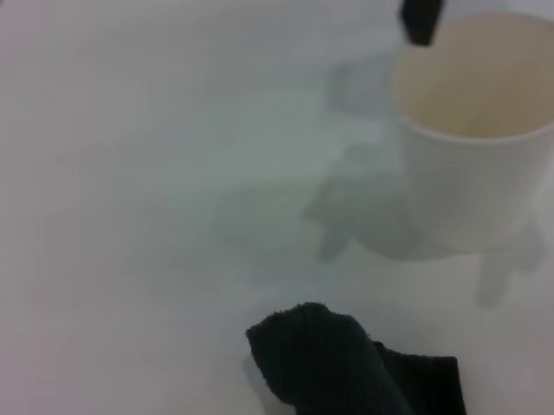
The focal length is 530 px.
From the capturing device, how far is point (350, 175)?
0.281 m

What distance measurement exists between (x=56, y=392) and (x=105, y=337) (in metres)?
0.031

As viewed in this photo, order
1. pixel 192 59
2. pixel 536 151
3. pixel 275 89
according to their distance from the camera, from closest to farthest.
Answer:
pixel 536 151
pixel 275 89
pixel 192 59

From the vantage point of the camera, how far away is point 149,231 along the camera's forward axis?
0.939 feet

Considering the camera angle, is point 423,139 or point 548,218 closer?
point 423,139

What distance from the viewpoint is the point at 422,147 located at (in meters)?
0.189

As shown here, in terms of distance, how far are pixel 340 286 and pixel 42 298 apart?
0.152 m

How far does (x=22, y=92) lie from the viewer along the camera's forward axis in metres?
0.392

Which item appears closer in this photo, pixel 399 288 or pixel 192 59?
pixel 399 288

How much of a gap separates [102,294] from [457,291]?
170 mm

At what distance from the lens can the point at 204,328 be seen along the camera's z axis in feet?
0.799

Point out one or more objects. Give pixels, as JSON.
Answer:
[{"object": "cup", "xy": [476, 139]}, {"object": "rag", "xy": [346, 367]}]

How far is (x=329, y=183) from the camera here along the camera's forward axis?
0.281 metres

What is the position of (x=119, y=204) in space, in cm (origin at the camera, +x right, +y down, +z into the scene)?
(-8.7, -0.3, 30.3)

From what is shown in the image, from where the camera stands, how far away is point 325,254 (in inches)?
10.01

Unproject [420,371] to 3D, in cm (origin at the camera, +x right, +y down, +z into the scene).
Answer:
(5.7, 6.2, 20.4)

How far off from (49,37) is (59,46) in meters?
0.020

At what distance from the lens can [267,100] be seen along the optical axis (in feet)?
1.087
